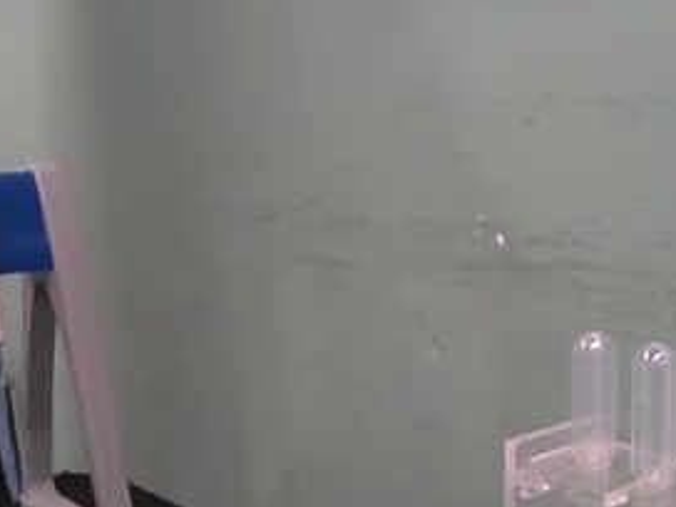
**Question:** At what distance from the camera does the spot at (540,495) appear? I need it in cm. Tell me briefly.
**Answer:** The spot at (540,495) is at a depth of 29.3 centimeters.

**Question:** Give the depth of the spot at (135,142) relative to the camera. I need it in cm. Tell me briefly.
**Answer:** The spot at (135,142) lies at roughly 129.6 centimeters from the camera.

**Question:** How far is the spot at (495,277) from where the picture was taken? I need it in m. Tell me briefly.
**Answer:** The spot at (495,277) sits 0.848 meters from the camera.

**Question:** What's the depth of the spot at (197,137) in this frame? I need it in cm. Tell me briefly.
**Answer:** In camera coordinates, the spot at (197,137) has a depth of 118.5 centimeters.

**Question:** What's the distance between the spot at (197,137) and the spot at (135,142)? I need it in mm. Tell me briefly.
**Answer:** The real-world distance between the spot at (197,137) and the spot at (135,142) is approximately 148 millimeters.

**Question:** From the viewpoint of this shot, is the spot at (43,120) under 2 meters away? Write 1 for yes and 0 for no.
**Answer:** 1

